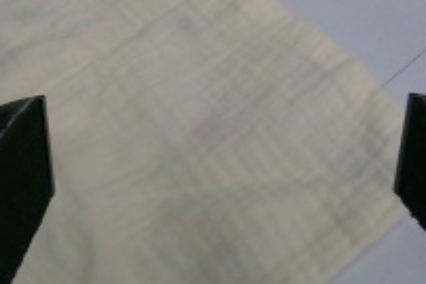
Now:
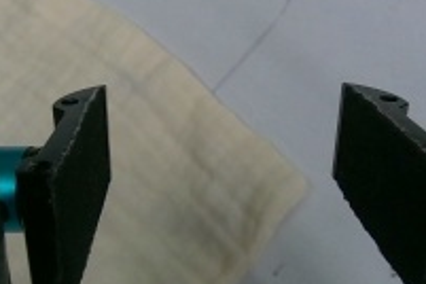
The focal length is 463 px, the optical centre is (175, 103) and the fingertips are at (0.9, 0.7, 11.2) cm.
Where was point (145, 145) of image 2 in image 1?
[331, 116]
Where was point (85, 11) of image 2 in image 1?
[282, 16]
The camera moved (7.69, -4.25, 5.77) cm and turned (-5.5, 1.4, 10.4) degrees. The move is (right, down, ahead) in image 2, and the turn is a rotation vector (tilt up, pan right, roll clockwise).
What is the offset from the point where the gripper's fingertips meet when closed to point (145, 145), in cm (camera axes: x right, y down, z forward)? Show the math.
Match in image 1: (331, 116)
Lens distortion: small
With the camera's turn undone = (331, 116) rotated by (5.5, -1.4, -10.4) degrees = (315, 45)
Disparity in x = 315 - 145 = 170 px
Pixels from centre = 315 - 175 = 140 px
Depth = (focal length · move right - pixels from centre · move ahead) / disparity = (463 · 7.69 - 140 · 5.77) / 170 = (3560.47 - 807.8) / 170 = 2752.67 / 170 = 16.2 cm
Right of the camera = (x - centre x) · depth / focal length = (145 - 175) · 16.2 / 463 = -1.0 cm
Down from the camera = (y - centre y) · depth / focal length = (145 - 103) · 16.2 / 463 = 1.5 cm
From the fingertips = (right, down, depth) - fingertips = (-1.0, 1.5, 16.2) - (0.9, 0.7, 11.2) = (-1.9, 0.8, 5.0) cm
Would closing now pinch that exact spot? no
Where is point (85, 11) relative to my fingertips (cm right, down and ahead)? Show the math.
Match in image 1: (282, 16)
Lens distortion: small
With the camera's turn undone = (282, 16) rotated by (5.5, -1.4, -10.4) degrees = (251, -48)
Disparity in x = 251 - 85 = 166 px
Pixels from centre = 251 - 175 = 76 px
Depth = (focal length · move right - pixels from centre · move ahead) / disparity = (463 · 7.69 - 76 · 5.77) / 166 = (3560.47 - 438.52) / 166 = 3121.95 / 166 = 18.8 cm
Right of the camera = (x - centre x) · depth / focal length = (85 - 175) · 18.8 / 463 = -3.7 cm
Down from the camera = (y - centre y) · depth / focal length = (11 - 103) · 18.8 / 463 = -3.7 cm
From the fingertips = (right, down, depth) - fingertips = (-3.7, -3.7, 18.8) - (0.9, 0.7, 11.2) = (-4.6, -4.4, 7.6) cm
Would closing now pinch that exact spot? no
